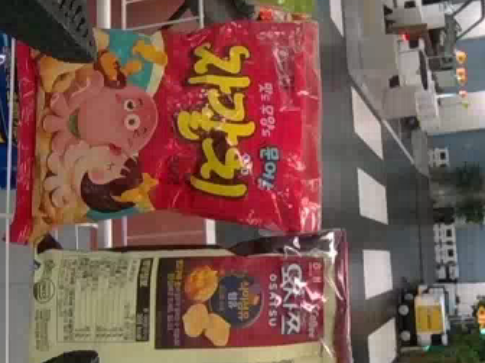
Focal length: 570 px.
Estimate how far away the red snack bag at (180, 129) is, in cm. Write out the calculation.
Actual size ≈ 21.6 cm
Edges: (21, 136), (319, 124)
Size in pixels = √((319 - 21)² + (136 - 124)²) = 298 px
Depth = focal length · actual size / size in pixels = 570 · 21.6 / 298 = 41.3 cm
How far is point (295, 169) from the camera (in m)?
0.411
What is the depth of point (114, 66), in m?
0.394
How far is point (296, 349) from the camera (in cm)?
39.9
